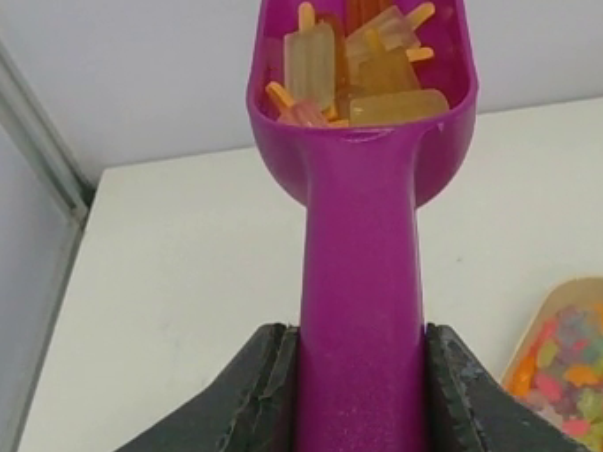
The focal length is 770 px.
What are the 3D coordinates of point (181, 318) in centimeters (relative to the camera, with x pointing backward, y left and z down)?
(-66.5, 10.1, 7.9)

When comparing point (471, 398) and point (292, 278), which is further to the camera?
point (292, 278)

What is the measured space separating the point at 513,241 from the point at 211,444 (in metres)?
0.570

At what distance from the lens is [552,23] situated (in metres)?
0.663

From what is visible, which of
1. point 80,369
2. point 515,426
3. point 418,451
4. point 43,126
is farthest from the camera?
point 43,126

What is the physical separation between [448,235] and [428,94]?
18.49 inches

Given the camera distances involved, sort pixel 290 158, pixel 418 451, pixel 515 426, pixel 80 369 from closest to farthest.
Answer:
pixel 515 426
pixel 418 451
pixel 290 158
pixel 80 369

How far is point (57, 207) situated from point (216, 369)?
0.314 metres

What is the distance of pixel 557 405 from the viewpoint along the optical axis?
48.7 centimetres

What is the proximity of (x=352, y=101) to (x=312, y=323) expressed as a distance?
81mm

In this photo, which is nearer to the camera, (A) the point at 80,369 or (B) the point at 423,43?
(B) the point at 423,43

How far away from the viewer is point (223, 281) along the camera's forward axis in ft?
2.230

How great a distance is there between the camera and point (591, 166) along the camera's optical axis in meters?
0.659

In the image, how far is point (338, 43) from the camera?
213 mm

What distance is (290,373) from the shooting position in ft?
0.381

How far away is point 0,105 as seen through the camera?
74.1 centimetres

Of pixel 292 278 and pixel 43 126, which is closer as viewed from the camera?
pixel 292 278

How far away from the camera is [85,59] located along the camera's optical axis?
2.396 ft

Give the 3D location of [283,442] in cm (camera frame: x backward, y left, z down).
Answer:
(-10.3, 0.2, 2.9)

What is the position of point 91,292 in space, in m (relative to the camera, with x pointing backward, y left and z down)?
(-0.715, 0.189, 0.061)

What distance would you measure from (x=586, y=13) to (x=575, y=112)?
0.321 feet

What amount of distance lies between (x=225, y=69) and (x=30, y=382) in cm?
32.9

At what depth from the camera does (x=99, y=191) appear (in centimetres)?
81.3
